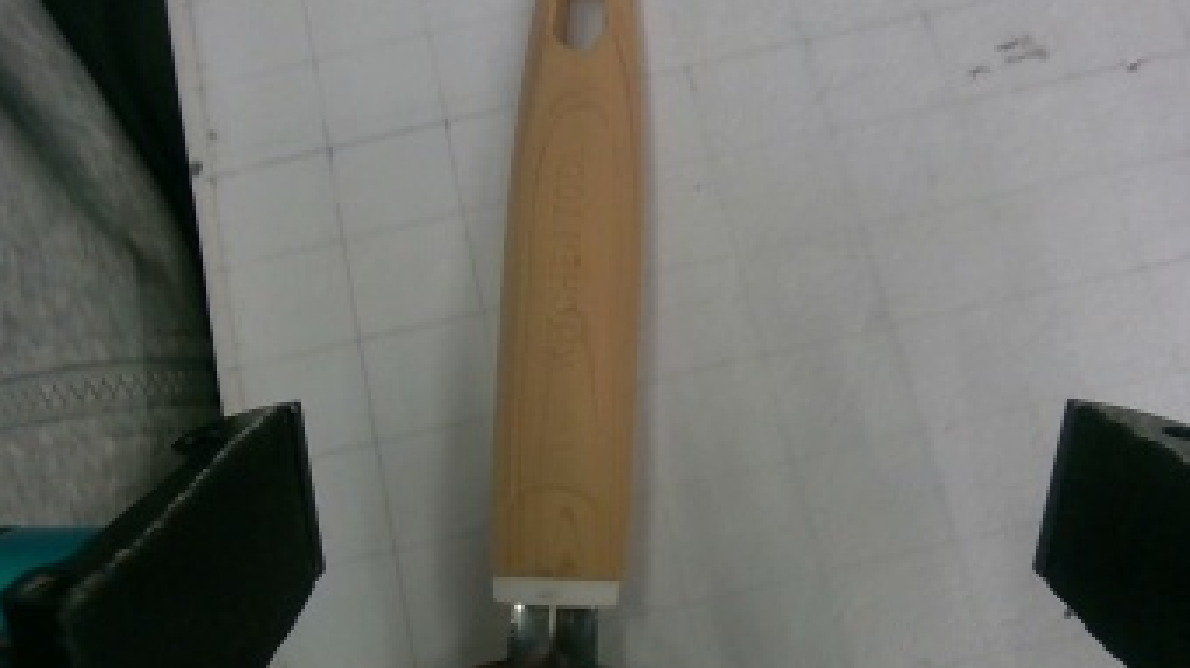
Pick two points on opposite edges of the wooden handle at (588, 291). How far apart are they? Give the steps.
Physical size ≈ 2.2 cm
Edge pixels: (505, 288), (638, 294)
Size in pixels = √((638 - 505)² + (294 - 288)²) = 133 px
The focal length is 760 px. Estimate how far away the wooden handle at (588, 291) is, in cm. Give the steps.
Depth = focal length × physical size / size in pixels = 760 × 2.2 / 133 = 12.6 cm
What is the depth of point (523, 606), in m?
0.12
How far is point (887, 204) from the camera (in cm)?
14.1
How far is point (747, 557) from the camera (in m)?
0.13
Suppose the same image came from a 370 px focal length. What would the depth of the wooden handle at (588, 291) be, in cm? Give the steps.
Depth = focal length × physical size / size in pixels = 370 × 2.2 / 133 = 6.1 cm
